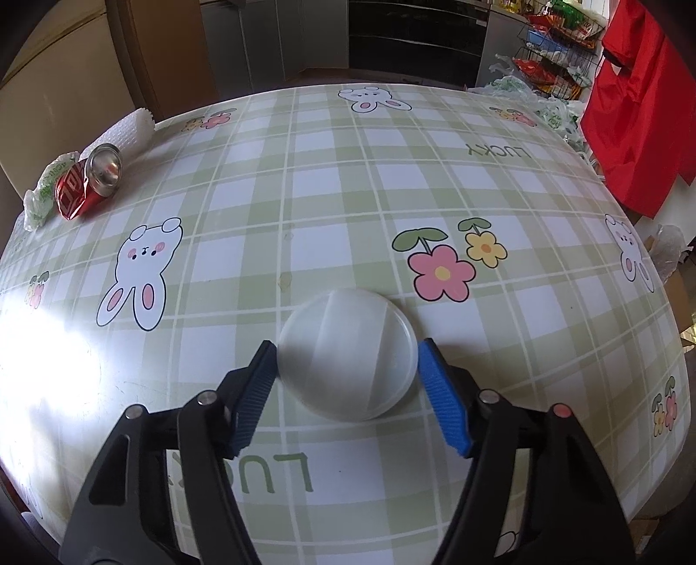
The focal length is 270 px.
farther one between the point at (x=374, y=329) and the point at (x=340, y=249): the point at (x=340, y=249)
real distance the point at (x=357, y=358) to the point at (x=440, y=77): 202.0 centimeters
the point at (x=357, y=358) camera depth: 11.9 centimeters
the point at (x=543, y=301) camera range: 13.7 centimeters
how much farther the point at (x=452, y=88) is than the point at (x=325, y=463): 133.2 centimeters
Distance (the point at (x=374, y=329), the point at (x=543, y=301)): 11.3 centimeters
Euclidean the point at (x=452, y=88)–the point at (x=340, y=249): 198.2 centimeters
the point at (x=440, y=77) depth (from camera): 138.6 centimeters
